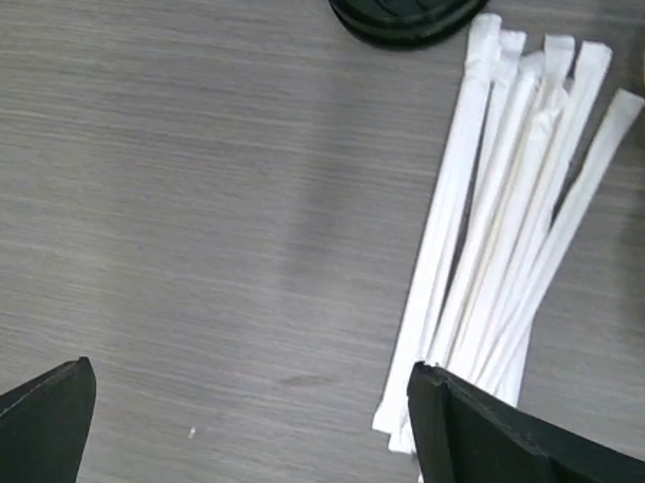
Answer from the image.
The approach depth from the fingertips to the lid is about 21.9 cm.
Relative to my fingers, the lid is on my right.
